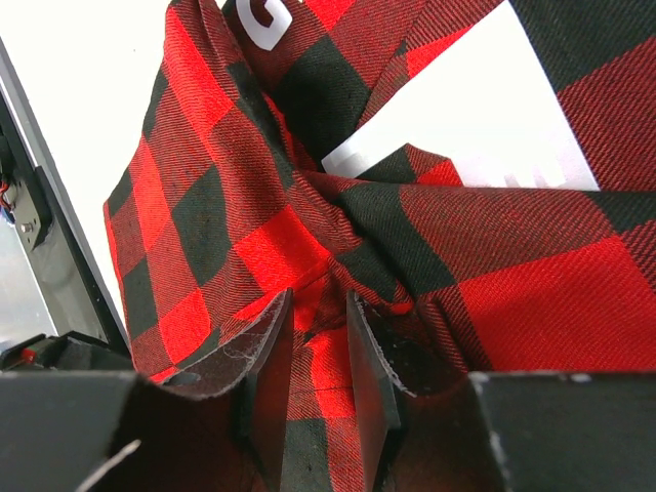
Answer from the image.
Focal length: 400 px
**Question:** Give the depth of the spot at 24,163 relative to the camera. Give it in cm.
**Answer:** 36.9 cm

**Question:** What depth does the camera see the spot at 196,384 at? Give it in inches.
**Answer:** 2.7 in

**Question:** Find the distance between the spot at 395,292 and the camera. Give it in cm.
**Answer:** 12.2 cm

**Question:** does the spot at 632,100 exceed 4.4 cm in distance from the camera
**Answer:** Yep

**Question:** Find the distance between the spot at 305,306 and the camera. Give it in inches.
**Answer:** 5.6 in

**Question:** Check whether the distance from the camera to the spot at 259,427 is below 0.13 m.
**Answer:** Yep

